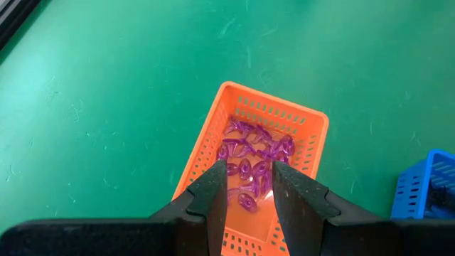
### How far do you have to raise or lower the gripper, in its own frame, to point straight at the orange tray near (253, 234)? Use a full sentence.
For the arm to point straight at the orange tray near (253, 234), its up/down shift in the gripper's frame is 0.131 m down.

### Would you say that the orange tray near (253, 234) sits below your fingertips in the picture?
Yes.

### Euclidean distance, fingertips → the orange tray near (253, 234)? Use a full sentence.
The orange tray near (253, 234) lies roughly 0.162 m from the fingertips.

